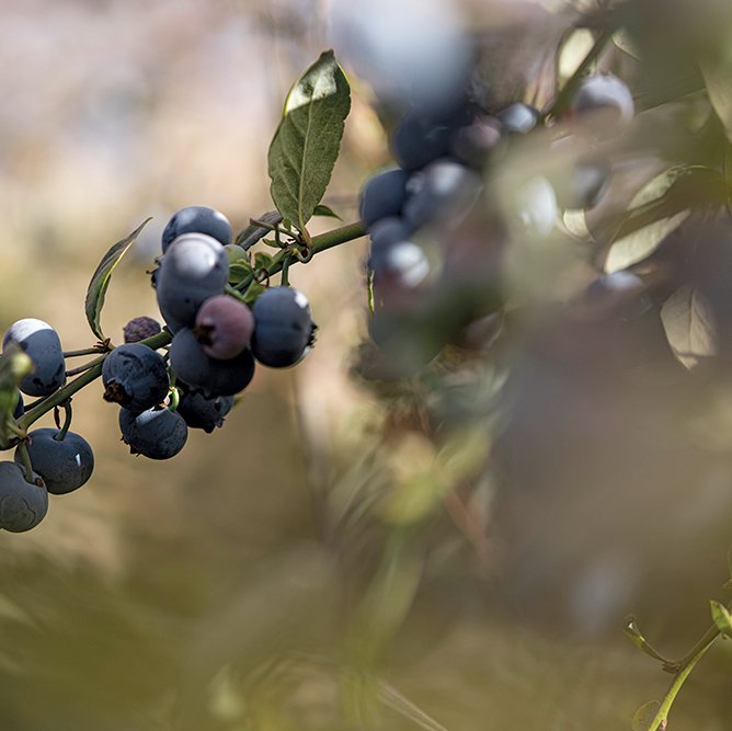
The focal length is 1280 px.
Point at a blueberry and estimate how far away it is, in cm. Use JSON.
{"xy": [190, 277], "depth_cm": 23.1}
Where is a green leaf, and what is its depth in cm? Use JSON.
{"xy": [309, 140], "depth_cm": 25.2}
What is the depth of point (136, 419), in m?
0.264
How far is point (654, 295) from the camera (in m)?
0.255
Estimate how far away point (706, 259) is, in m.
0.244
